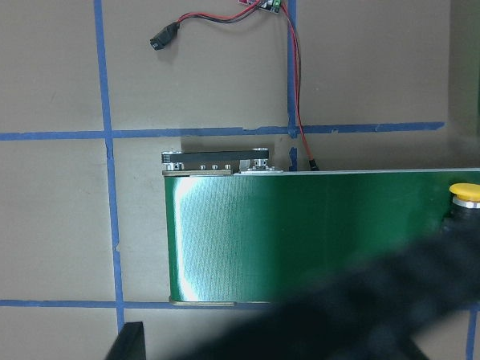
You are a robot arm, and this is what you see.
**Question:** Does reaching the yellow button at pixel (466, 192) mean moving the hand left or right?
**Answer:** right

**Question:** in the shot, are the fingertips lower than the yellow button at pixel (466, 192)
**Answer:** yes

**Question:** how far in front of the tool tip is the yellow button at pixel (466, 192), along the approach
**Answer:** 235mm

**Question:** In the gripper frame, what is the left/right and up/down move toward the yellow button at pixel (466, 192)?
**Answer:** right: 238mm, then up: 33mm

